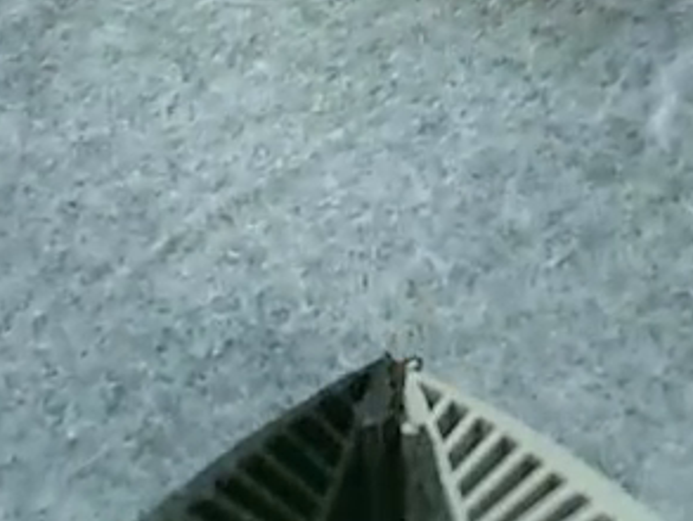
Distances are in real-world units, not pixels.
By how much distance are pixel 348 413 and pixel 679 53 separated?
0.236ft

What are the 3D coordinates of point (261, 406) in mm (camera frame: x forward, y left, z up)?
(156, 12, -21)

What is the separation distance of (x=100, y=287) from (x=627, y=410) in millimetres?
81

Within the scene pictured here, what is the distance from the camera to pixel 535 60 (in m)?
0.155

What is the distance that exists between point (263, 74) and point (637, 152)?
59mm

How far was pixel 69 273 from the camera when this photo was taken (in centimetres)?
17.0

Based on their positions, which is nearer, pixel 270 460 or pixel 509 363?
pixel 270 460

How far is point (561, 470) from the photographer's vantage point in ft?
0.342

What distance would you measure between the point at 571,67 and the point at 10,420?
99 mm

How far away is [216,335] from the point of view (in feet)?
0.526

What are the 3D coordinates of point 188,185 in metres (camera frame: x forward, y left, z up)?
(0.167, 0.024, 0.012)

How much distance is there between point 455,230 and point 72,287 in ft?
0.197

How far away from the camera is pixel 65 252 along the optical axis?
171 millimetres

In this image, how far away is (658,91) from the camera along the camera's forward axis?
0.148 metres

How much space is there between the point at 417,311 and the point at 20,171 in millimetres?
70

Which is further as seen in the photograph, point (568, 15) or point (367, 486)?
point (568, 15)

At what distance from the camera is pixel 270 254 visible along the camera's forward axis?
0.161 m

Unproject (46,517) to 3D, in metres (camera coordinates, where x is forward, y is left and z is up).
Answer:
(0.162, 0.043, -0.037)

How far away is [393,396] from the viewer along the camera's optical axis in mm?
124

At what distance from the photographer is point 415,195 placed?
0.156 meters
